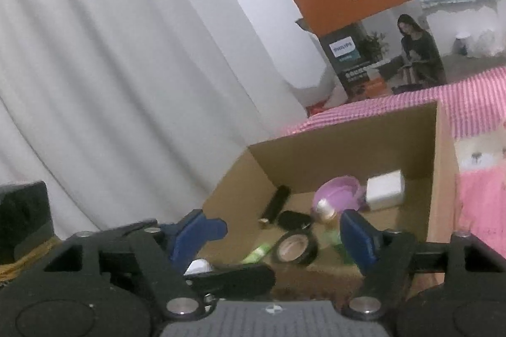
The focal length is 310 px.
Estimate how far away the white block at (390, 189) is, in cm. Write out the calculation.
True size ≈ 5.1 cm
Opposite edges: (365, 197), (405, 185)
Size in pixels = √((405 - 365)² + (197 - 185)²) = 42 px
Distance from the camera = focal length × true size / size in pixels = 310 × 5.1 / 42 = 37.6 cm
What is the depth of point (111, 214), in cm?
107.5
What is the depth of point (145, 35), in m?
1.253
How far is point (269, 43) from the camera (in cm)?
150.9
